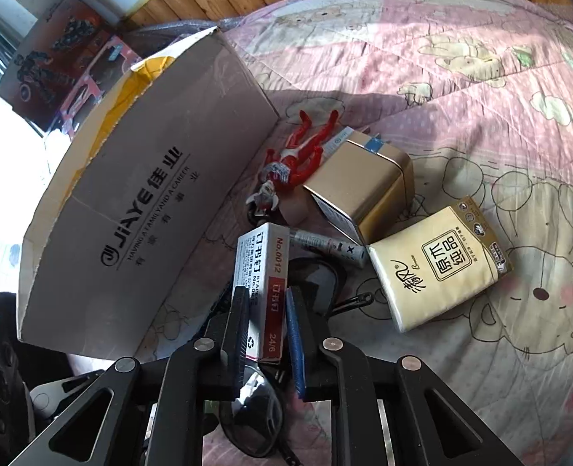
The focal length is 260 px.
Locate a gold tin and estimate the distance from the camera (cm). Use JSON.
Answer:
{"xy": [369, 188], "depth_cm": 13.2}

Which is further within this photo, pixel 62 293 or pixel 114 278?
pixel 114 278

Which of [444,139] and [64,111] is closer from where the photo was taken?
[444,139]

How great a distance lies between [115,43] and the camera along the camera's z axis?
0.498m

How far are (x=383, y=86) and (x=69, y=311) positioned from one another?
34.5 cm

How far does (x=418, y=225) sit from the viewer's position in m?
0.133

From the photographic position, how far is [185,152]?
0.186m

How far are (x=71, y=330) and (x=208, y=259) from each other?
0.140 m

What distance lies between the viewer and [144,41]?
557 millimetres

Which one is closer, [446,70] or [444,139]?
[444,139]

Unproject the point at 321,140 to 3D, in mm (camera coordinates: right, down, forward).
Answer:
(29, -75, 201)

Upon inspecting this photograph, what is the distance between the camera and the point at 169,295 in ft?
0.722

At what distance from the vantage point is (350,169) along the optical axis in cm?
14.2

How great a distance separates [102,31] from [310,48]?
758mm

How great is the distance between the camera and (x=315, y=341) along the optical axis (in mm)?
81

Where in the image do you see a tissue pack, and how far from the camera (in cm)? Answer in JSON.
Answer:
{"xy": [440, 268], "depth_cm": 11.7}

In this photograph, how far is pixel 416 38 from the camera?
22.5 cm

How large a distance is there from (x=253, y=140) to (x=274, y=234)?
148 mm

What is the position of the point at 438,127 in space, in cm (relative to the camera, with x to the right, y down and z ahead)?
(12.7, -8.5, 17.4)
